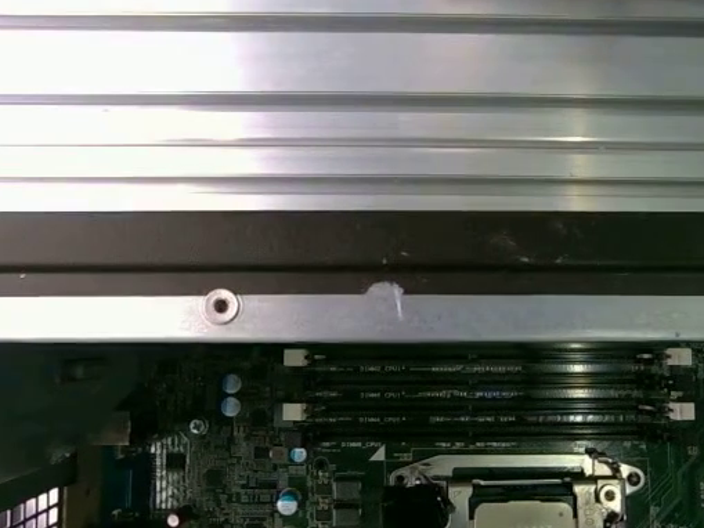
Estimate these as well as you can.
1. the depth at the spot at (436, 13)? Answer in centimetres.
26.7 centimetres
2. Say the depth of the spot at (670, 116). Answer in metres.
0.257 metres
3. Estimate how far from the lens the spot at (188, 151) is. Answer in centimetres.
26.3 centimetres
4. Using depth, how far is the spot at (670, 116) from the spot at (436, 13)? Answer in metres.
0.122 metres
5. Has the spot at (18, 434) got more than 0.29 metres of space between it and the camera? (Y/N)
N
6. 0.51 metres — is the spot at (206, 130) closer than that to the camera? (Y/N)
Y
